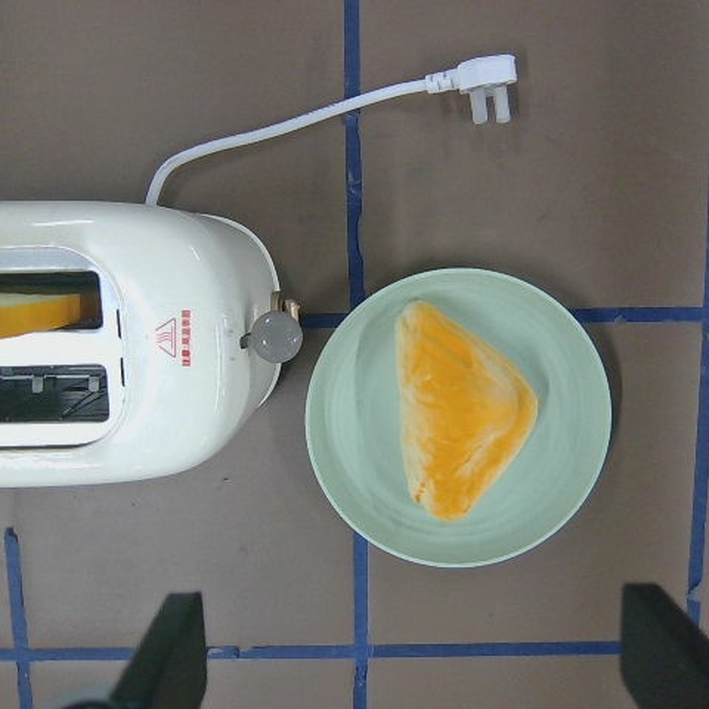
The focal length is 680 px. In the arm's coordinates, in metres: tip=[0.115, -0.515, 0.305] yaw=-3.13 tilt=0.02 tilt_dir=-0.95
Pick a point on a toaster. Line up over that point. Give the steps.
Toaster: pixel (133, 392)
Where the gripper would land: (382, 407)
Offset right in the image ≈ -0.115 m
Offset up in the image ≈ 0.033 m
Image right, in the arm's axes = (cos(yaw), sin(yaw)) = (cos(-3.13), sin(-3.13)) = (-1.000, -0.012)
Image up, in the arm's axes = (-sin(yaw), cos(yaw)) = (0.012, -1.000)
Move = offset right * image right + offset up * image up = -0.115 * (-1.000, -0.012) + 0.033 * (0.012, -1.000) = (0.115, -0.032) m
Goal = tip + move = (0.115, -0.515) + (0.115, -0.032) = (0.230, -0.547) m
Length of the move = sqrt(0.115^2 + (-0.032)^2) = 0.119 m
Lined up before the move (within 0.02 m)? 0.119 >= 0.02, so no
